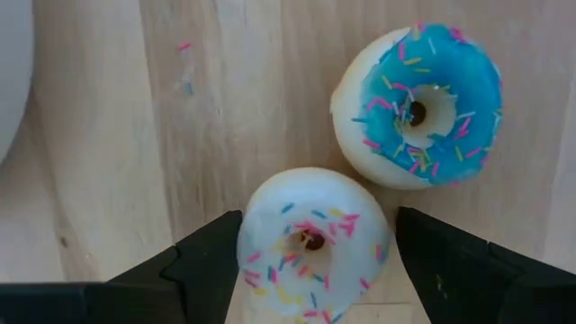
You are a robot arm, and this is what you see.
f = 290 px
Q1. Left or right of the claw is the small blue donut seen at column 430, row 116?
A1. My answer: right.

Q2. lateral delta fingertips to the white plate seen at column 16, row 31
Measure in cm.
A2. About 8.9 centimeters to the left, I think.

